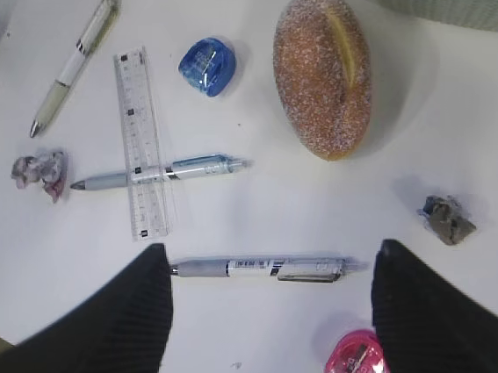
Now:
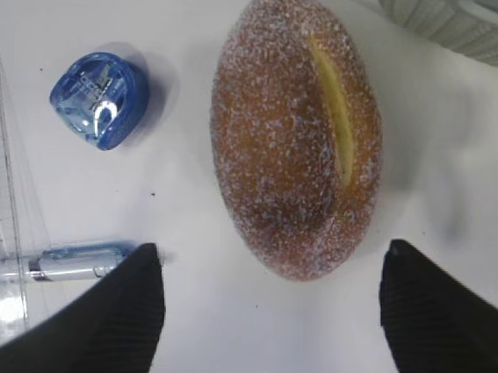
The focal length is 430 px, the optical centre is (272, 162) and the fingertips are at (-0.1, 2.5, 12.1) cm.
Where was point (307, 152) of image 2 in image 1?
[325, 64]
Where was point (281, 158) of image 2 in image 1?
[311, 68]
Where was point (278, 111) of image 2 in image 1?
[309, 44]
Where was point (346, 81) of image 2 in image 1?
[346, 26]
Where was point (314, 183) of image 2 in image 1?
[331, 82]
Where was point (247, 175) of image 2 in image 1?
[293, 80]
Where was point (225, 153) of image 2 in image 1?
[281, 71]
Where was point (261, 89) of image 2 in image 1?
[299, 34]
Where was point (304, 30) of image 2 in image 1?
[322, 5]
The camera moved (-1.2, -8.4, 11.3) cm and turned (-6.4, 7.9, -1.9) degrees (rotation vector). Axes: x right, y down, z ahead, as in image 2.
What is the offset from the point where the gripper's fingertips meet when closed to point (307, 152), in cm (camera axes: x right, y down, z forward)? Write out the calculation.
Match in image 1: (325, 64)
Lens distortion: small
Corrected for the turn = (325, 64) rotated by (6.4, -7.9, 1.9) degrees = (270, 14)
Disparity in y = 14 - 152 = -138 px
Pixels from centre = 14 - 162 = -148 px
Depth = (focal length * move down - pixels from centre * move ahead) / disparity = (430 * (-8.4) - (-148) * 11.3) / (-138) = (-3612 - (-1672.4)) / (-138) = -1939.6 / (-138) = 14.1 cm
Right of the camera = (x - centre x) * depth / focal length = (307 - 272) * 14.1 / 430 = 1.1 cm
Down from the camera = (y - centre y) * depth / focal length = (152 - 162) * 14.1 / 430 = -0.3 cm
From the fingertips = (right, down, depth) - fingertips = (1.1, -0.3, 14.1) - (-0.1, 2.5, 12.1) = (1.2, -2.8, 2.0) cm
If I closed now, would that point be between the fingertips? no
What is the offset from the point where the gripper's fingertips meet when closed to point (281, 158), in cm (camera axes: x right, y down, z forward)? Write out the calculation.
Match in image 1: (311, 68)
Lens distortion: small
Corrected for the turn = (311, 68) rotated by (6.4, -7.9, 1.9) degrees = (256, 17)
Disparity in y = 17 - 158 = -141 px
Pixels from centre = 17 - 162 = -145 px
Depth = (focal length * move down - pixels from centre * move ahead) / disparity = (430 * (-8.4) - (-145) * 11.3) / (-141) = (-3612 - (-1638.5)) / (-141) = -1973.5 / (-141) = 14.0 cm
Right of the camera = (x - centre x) * depth / focal length = (281 - 272) * 14.0 / 430 = 0.3 cm
Down from the camera = (y - centre y) * depth / focal length = (158 - 162) * 14.0 / 430 = -0.1 cm
From the fingertips = (right, down, depth) - fingertips = (0.3, -0.1, 14.0) - (-0.1, 2.5, 12.1) = (0.4, -2.6, 1.9) cm
If I closed now, would that point be between the fingertips? no
